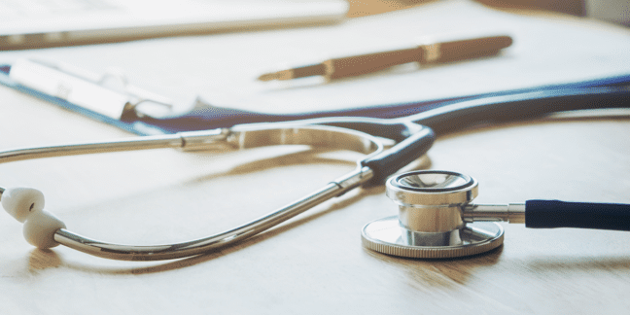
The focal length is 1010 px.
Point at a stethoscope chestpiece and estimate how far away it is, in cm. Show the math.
Location: (431, 218)
Edge pixels: (366, 225), (502, 227)
Apparent size = sqrt((502 - 366)**2 + (227 - 225)**2) = 136 px
Actual size ~ 4.0 cm
Distance from the camera = focal length * actual size / apparent size = 1010 * 4.0 / 136 = 29.7 cm
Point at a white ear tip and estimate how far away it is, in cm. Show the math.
Location: (42, 229)
Edge pixels: (30, 243), (53, 215)
Apparent size = sqrt((53 - 30)**2 + (243 - 215)**2) = 36 px
Actual size ~ 1.1 cm
Distance from the camera = focal length * actual size / apparent size = 1010 * 1.1 / 36 = 30.9 cm
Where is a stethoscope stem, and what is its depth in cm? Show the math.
Location: (494, 213)
Edge pixels: (462, 213), (524, 213)
Apparent size = 524 - 462 = 62 px
Actual size ~ 1.8 cm
Distance from the camera = focal length * actual size / apparent size = 1010 * 1.8 / 62 = 29.3 cm
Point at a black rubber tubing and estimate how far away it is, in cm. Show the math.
Location: (399, 156)
Edge pixels: (363, 185), (433, 132)
Apparent size = sqrt((433 - 363)**2 + (185 - 132)**2) = 88 px
Actual size ~ 3.2 cm
Distance from the camera = focal length * actual size / apparent size = 1010 * 3.2 / 88 = 36.7 cm
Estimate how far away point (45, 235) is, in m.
0.296
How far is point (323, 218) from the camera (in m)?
0.323
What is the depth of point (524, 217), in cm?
29.0
